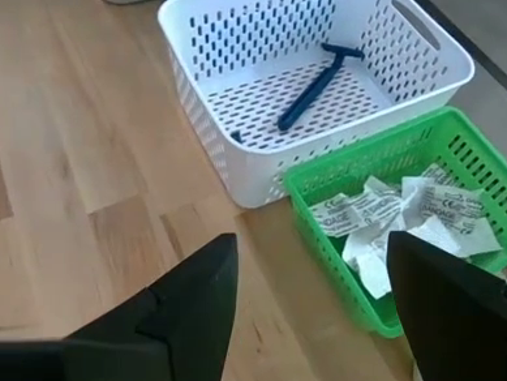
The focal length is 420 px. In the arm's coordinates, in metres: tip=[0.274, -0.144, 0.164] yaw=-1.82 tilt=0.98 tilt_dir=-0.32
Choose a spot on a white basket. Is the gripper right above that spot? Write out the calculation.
White basket: at (310, 71)
Where the gripper would land: (265, 374)
Offset right in the image: about 0.034 m
Offset up in the image: about 0.258 m
Image right, in the arm's axes = (cos(yaw), sin(yaw)) = (cos(-1.82), sin(-1.82)) = (-0.247, -0.969)
Image up, in the arm's axes = (-sin(yaw), cos(yaw)) = (0.969, -0.247)
Move = offset right * image right + offset up * image up = 0.034 * (-0.247, -0.969) + 0.258 * (0.969, -0.247) = (0.242, -0.097) m
New position = tip + move = (0.274, -0.144) + (0.242, -0.097) = (0.516, -0.241) m
Length of the move = sqrt(0.242^2 + (-0.097)^2) = 0.261 m
Lined up (within 0.02 m)? 0.261 >= 0.02, so no
